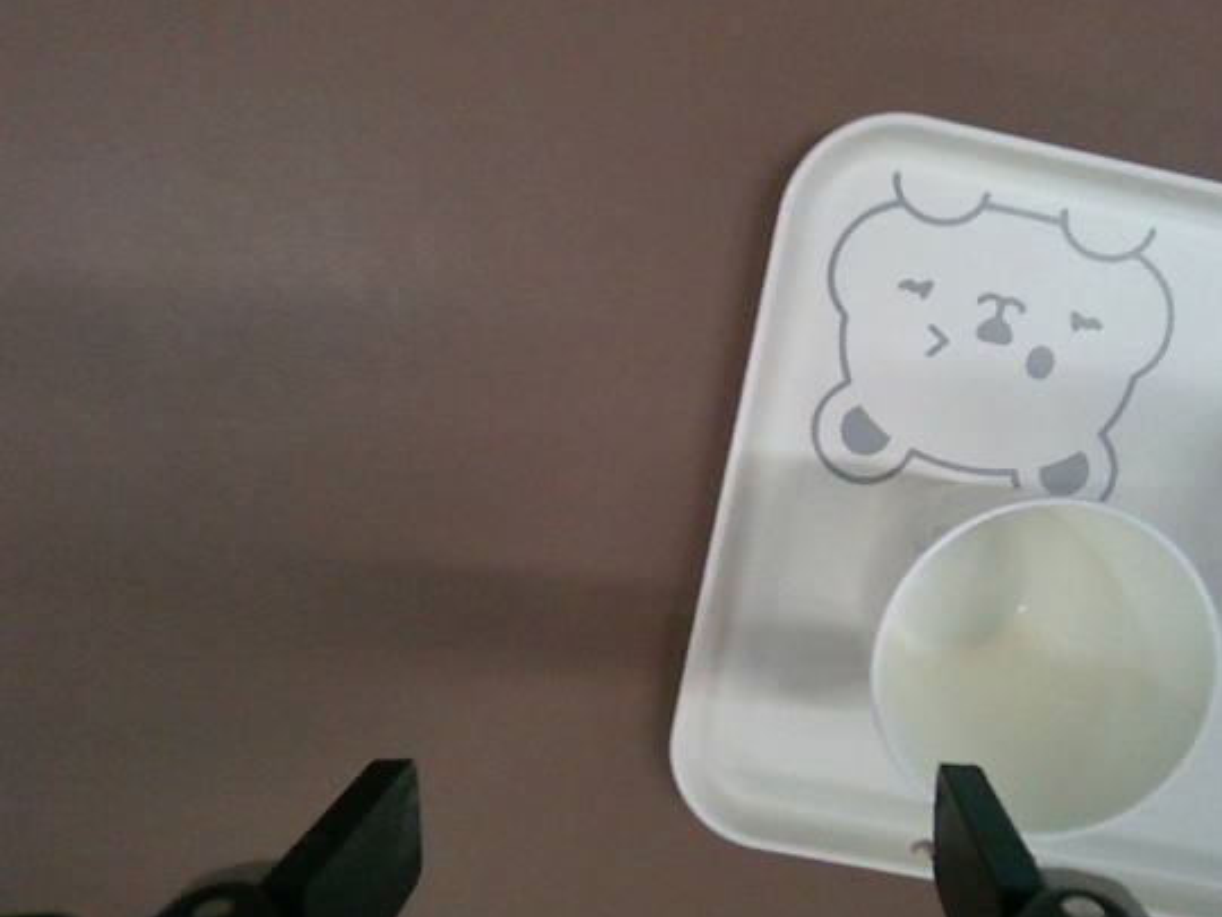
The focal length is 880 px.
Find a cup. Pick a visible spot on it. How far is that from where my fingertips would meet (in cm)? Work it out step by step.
Where the fingertips would meet: at (676, 810), depth ≈ 16.4 cm
Cup: at (1048, 639), depth ≈ 26.8 cm
Forward = object depth - fingertip depth = 26.8 - 16.4 = 10.4 cm
Right of the fingertips ≈ 10.7 cm
Down from the fingertips ≈ -1.3 cm
Straight-line distance = √(forward² + right² + down²) = √(10.4² + 10.7² + (-1.3)²) = 15.0 cm
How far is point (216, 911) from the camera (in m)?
0.104
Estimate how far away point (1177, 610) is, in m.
0.216
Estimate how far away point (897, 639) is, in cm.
27.2
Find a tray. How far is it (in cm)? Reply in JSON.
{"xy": [1218, 365], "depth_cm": 26.1}
